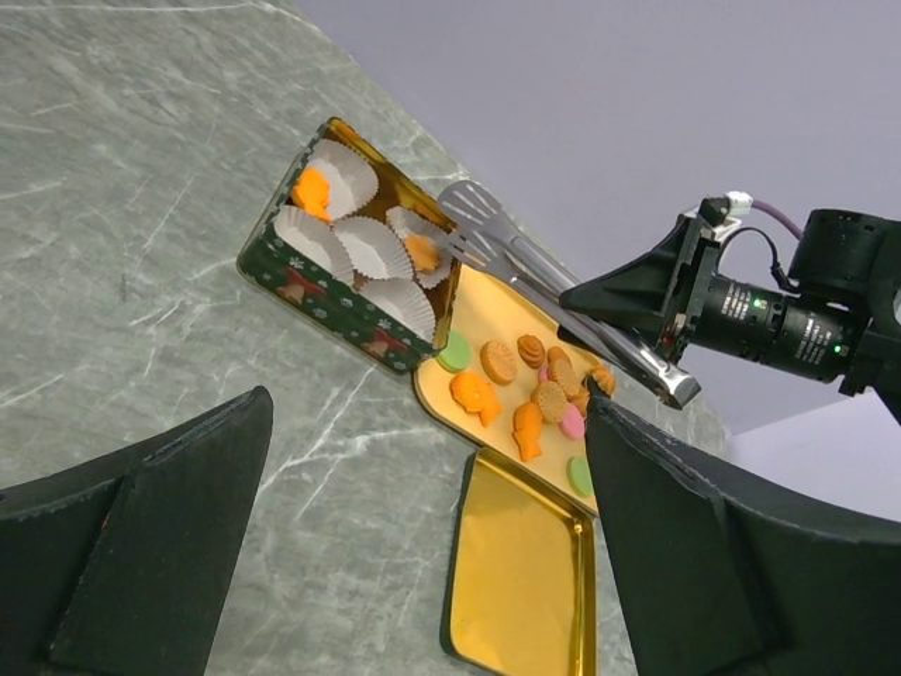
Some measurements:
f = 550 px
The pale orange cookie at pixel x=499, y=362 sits 57.3 cm from the camera.
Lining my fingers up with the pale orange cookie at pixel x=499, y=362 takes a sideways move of 5.5 cm right.
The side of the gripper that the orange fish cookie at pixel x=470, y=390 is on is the right.
